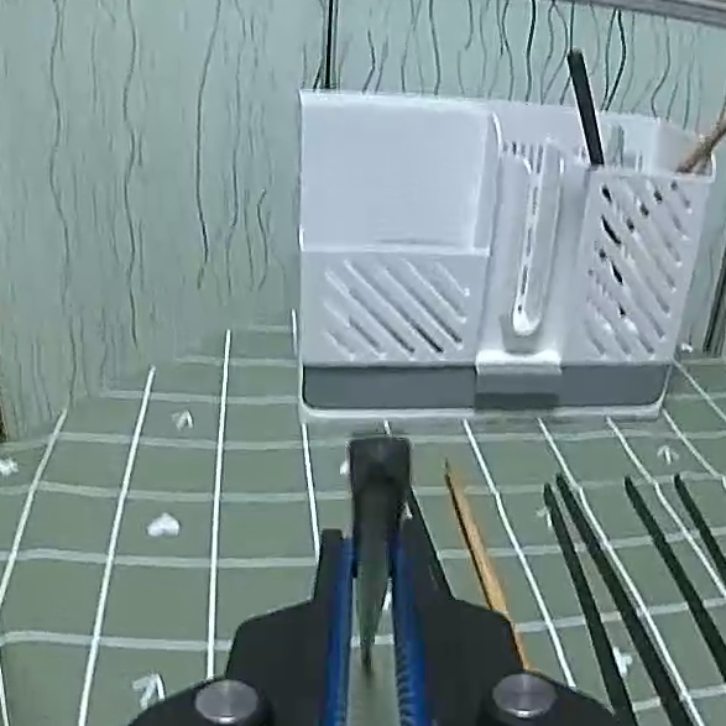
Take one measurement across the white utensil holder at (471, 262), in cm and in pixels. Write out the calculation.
Real size ~ 19.1 cm
Edges: (503, 407), (506, 102)
Apparent size = sqrt((506 - 503)**2 + (407 - 102)**2) = 305 px
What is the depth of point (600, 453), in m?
0.44
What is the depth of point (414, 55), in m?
0.71
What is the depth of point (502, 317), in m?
0.44
